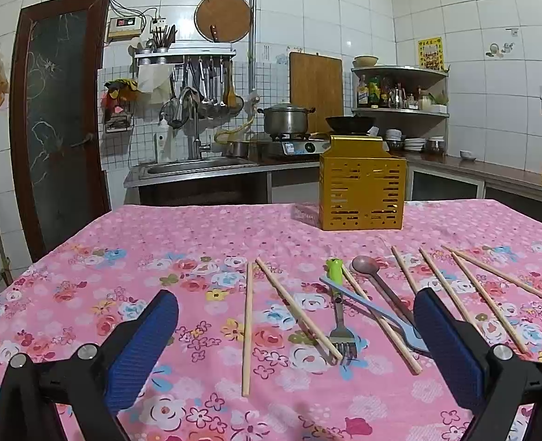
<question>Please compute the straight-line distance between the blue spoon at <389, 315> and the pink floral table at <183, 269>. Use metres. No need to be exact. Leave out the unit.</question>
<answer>0.27</answer>
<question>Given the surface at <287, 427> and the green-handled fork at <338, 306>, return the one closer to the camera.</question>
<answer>surface at <287, 427></answer>
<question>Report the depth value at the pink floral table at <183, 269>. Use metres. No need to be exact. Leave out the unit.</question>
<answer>0.38</answer>
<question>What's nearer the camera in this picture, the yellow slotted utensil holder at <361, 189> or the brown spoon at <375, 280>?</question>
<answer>brown spoon</answer>
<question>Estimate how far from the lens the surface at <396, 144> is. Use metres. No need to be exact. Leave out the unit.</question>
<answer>2.02</answer>
